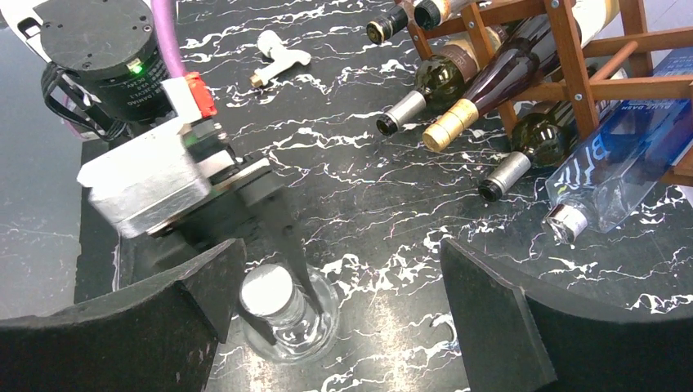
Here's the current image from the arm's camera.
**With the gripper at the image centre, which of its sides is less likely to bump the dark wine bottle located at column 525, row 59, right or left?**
left

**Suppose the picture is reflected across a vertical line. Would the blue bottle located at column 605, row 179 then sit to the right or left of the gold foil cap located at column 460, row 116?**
left

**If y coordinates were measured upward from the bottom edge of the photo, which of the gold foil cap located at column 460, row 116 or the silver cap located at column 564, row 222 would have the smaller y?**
the silver cap

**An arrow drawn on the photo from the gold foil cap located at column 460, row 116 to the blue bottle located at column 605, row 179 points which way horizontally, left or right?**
right

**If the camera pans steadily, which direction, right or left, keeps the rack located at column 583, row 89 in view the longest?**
right

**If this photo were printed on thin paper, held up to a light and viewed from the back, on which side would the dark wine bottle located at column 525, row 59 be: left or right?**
left

